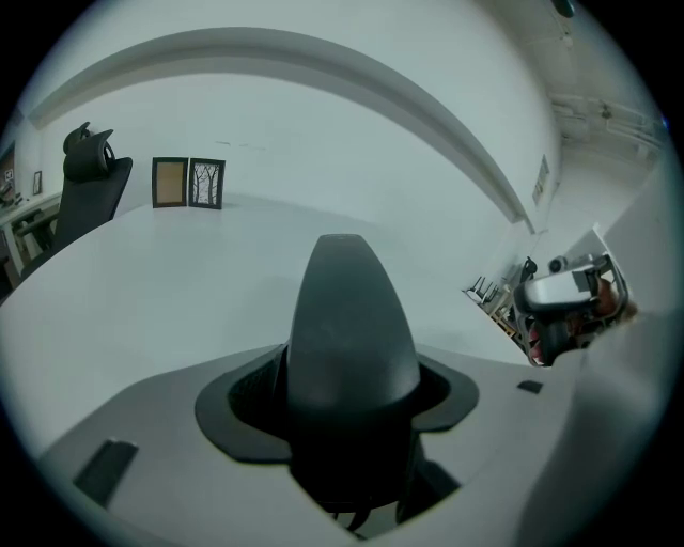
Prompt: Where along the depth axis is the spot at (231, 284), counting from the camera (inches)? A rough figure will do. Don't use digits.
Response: Eight inches.

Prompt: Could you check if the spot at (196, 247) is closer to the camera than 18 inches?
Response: Yes.

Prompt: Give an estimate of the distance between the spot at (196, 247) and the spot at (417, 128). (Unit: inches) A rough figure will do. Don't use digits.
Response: Forty inches.

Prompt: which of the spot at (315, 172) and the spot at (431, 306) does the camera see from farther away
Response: The spot at (315, 172).

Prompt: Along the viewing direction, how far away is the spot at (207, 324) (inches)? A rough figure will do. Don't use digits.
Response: Five inches.

